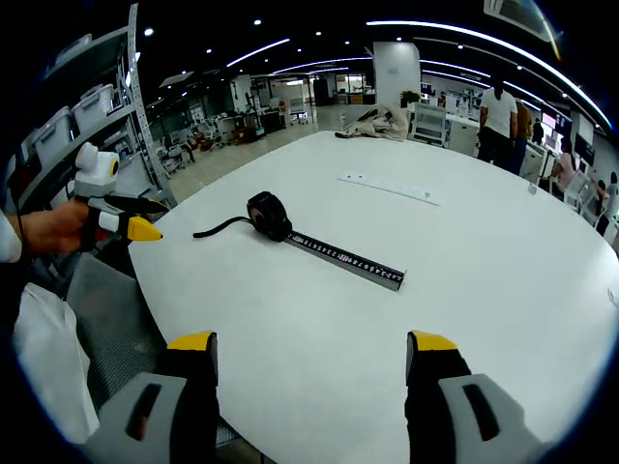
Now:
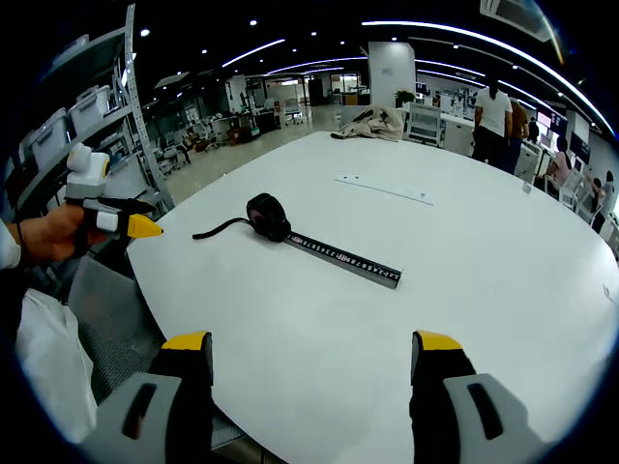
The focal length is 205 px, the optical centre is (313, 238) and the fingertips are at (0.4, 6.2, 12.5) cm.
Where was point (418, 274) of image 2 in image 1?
[421, 275]
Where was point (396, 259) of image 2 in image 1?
[398, 260]
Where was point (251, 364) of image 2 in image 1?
[251, 366]
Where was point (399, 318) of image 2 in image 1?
[402, 320]
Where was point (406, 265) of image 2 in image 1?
[409, 266]
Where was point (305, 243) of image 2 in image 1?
[306, 242]
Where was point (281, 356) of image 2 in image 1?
[281, 358]
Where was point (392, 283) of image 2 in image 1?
[395, 285]
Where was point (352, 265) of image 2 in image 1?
[354, 265]
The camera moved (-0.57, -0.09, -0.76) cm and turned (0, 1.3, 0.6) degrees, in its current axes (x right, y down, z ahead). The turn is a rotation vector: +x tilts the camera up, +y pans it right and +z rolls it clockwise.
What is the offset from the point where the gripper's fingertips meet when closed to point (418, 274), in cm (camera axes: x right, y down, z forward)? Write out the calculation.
Match in image 1: (421, 275)
Lens distortion: too large to triangulate
Depth ~ 31.0 cm
Right of the camera ~ 17.7 cm
Down from the camera ~ 5.9 cm
From the fingertips = (right, down, depth) - fingertips = (17.7, 5.9, 31.0) - (0.4, 6.2, 12.5) = (17.3, -0.3, 18.5) cm
Between the fingers? no
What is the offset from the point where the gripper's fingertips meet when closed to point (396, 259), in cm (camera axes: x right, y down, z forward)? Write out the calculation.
Match in image 1: (398, 260)
Lens distortion: small
With the camera's turn undone = (398, 260) rotated by (0, -1.3, -0.6) degrees = (393, 259)
Parallax in x = 393 - 396 = -3 px, too small to triangulate
Depth ~ 33.9 cm
Right of the camera ~ 14.6 cm
Down from the camera ~ 3.6 cm
From the fingertips = (right, down, depth) - fingertips = (14.6, 3.6, 33.9) - (0.4, 6.2, 12.5) = (14.2, -2.6, 21.4) cm
Between the fingers? no
